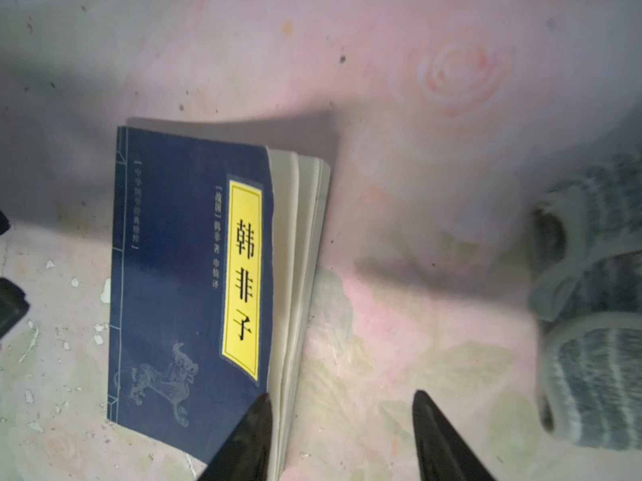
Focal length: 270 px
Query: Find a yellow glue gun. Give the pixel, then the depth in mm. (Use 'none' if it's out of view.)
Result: none
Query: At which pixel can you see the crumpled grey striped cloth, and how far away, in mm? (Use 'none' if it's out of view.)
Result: x=630, y=374, 110 mm
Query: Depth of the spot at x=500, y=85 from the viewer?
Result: 124 mm.
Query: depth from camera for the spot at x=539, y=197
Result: 125 mm.
